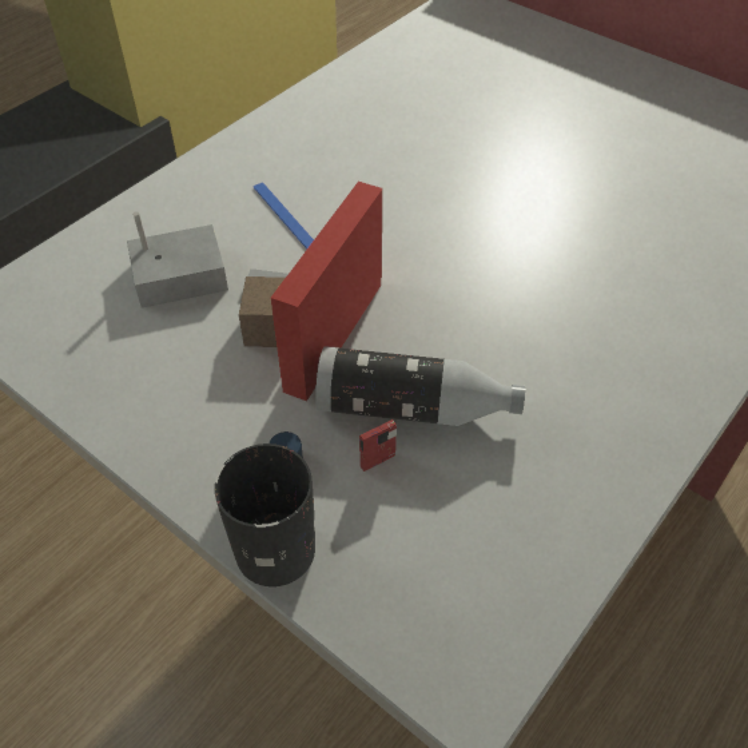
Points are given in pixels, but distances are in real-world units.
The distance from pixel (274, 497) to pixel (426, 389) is 18.4 centimetres.
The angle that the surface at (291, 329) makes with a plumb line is 0 degrees.
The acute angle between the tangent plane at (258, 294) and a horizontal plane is 0 degrees.
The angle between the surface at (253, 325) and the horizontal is 90 degrees.
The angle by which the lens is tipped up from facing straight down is 40 degrees.
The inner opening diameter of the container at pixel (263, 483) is 7.7 centimetres.
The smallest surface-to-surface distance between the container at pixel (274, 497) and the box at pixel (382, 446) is 8.0 centimetres.
